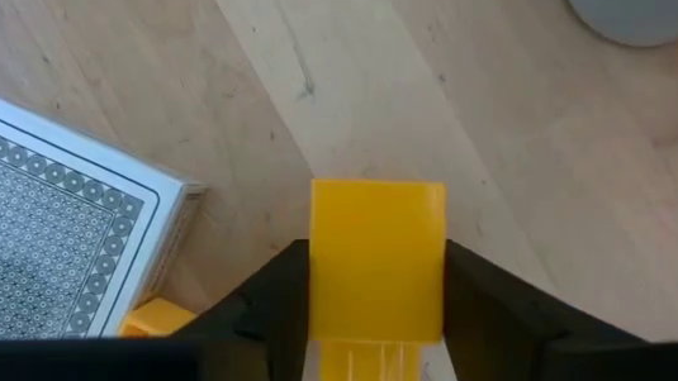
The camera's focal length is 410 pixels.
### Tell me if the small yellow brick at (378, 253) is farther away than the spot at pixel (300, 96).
No.

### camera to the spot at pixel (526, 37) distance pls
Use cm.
About 12.3 centimetres.

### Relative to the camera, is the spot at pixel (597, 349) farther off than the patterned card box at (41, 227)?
No.

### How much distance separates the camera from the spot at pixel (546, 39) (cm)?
About 12.3 centimetres.

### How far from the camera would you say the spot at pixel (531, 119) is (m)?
About 0.123 metres.

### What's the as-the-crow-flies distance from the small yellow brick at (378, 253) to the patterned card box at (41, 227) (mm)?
About 90 millimetres.

